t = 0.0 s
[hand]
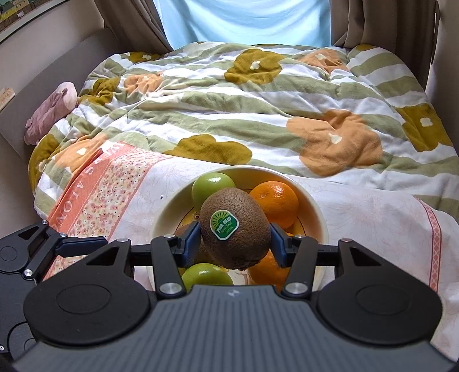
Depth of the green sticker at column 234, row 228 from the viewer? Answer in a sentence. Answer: The green sticker at column 234, row 228 sits about 0.119 m away.
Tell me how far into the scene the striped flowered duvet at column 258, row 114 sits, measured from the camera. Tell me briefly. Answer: Looks like 0.634 m.
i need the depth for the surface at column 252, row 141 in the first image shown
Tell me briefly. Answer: Around 0.591 m.
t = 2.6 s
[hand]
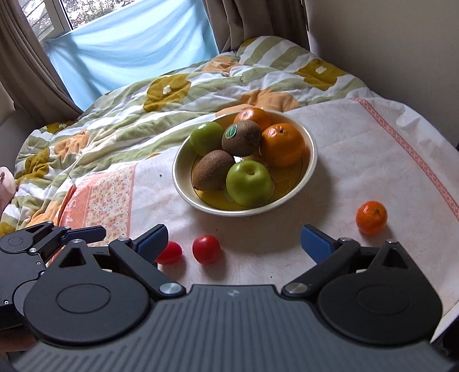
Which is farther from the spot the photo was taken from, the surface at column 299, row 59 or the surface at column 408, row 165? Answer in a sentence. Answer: The surface at column 299, row 59 is deeper.
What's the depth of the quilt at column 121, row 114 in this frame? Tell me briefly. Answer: Approximately 0.925 m.
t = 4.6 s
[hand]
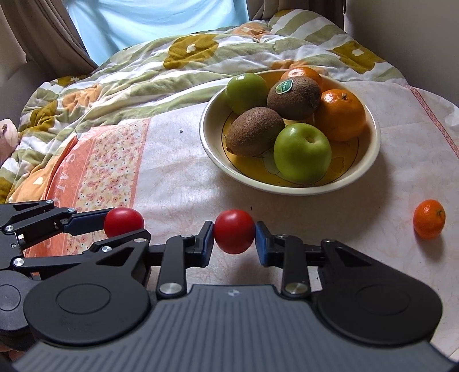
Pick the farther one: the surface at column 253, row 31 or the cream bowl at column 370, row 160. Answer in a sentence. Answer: It's the surface at column 253, row 31.
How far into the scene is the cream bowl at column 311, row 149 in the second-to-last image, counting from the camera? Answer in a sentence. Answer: I'd estimate 0.266 m.
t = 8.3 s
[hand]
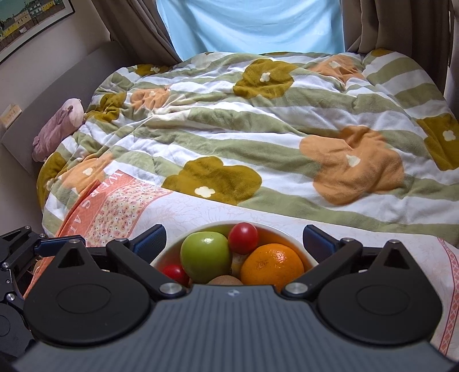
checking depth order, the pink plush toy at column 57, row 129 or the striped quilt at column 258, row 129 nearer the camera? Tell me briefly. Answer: The striped quilt, by the look of it.
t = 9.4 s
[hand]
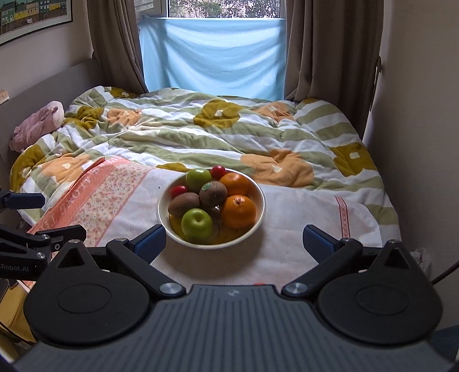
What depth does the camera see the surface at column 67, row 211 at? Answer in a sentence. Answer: Its depth is about 0.389 m.
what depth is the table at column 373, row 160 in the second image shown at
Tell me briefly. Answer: Around 0.266 m.
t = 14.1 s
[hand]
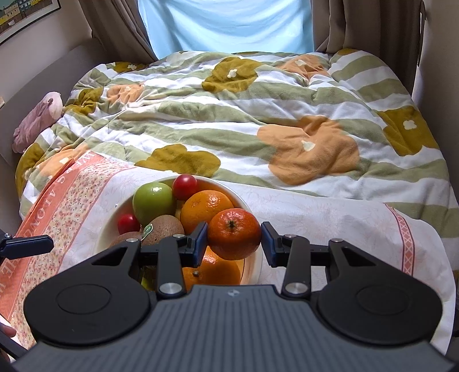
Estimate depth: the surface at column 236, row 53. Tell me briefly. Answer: Around 1.104 m.
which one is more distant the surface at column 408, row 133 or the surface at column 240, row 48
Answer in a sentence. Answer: The surface at column 240, row 48, it's more distant.
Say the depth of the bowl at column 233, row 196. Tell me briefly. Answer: About 0.228 m.
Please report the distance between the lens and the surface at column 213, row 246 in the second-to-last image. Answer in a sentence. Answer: The surface at column 213, row 246 in the second-to-last image sits about 0.310 m away.
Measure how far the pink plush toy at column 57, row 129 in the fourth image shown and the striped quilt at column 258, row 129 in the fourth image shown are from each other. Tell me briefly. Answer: roughly 1.008 m
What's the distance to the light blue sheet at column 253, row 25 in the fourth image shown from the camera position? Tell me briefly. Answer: Around 1.073 m.
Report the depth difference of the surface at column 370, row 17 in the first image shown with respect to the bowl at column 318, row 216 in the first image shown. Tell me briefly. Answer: 0.393 m more distance.
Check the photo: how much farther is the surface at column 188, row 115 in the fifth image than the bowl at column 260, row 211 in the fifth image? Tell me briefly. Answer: About 0.742 m further away.
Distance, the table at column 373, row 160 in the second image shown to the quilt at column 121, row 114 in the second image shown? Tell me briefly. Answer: Looks like 1.043 m.
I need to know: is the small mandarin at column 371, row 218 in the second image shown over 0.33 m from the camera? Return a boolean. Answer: false
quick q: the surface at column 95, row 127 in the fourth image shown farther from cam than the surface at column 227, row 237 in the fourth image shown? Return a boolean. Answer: true
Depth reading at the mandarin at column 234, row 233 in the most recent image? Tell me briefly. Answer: Somewhere near 0.123 m.
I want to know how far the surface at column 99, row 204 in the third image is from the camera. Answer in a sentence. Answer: Its depth is about 0.232 m.
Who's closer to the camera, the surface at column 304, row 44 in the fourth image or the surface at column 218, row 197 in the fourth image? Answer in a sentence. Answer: The surface at column 218, row 197 in the fourth image is the nearer one.
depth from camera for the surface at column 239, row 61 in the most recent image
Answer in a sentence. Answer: That's 0.826 m.
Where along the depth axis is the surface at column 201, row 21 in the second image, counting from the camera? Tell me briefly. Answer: Depth: 1.158 m.
